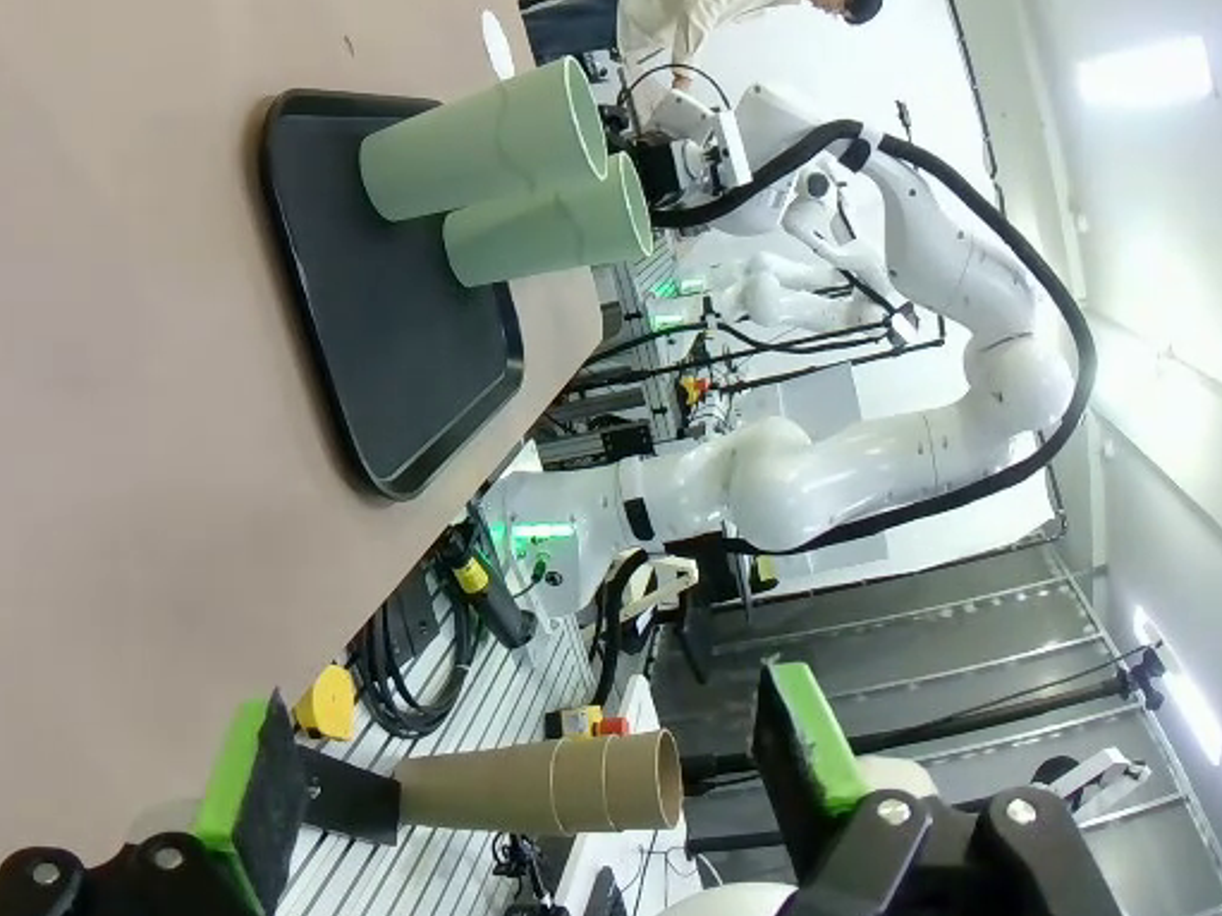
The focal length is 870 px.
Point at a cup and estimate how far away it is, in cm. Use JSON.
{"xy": [527, 137], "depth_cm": 52.0}
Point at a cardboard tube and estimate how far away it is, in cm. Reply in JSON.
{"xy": [642, 773], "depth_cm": 64.0}
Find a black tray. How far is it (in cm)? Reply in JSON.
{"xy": [419, 352], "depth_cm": 62.6}
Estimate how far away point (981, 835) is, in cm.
9.1
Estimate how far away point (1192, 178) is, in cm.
252.7
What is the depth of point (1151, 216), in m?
2.869
